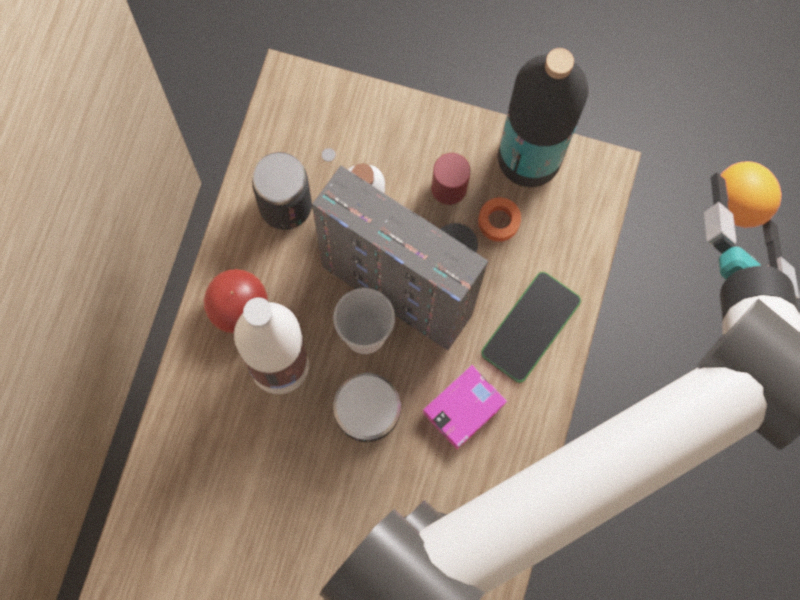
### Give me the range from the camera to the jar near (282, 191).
1.63m

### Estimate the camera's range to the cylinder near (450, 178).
1.68m

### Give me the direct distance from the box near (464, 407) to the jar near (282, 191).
0.36m

